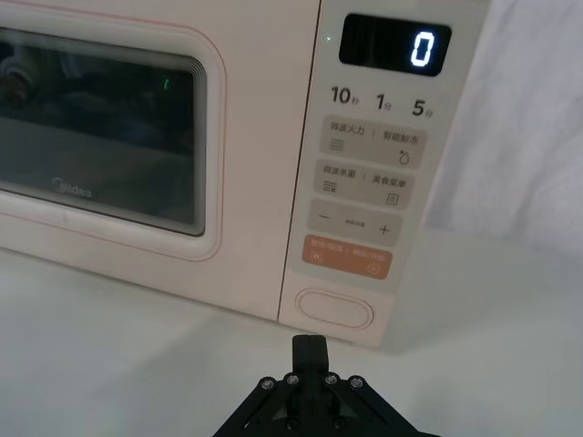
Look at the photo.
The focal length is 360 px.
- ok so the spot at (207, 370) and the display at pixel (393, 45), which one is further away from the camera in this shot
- Looks like the spot at (207, 370).
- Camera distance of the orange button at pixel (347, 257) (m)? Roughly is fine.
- Roughly 0.24 m.
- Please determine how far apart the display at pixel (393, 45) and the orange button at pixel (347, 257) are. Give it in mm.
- Around 128 mm, point to point.
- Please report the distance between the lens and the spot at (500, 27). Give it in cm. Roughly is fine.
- I'd say 44 cm.
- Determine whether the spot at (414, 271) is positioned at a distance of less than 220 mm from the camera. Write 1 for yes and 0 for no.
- 0
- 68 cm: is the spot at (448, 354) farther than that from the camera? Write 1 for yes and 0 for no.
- 0
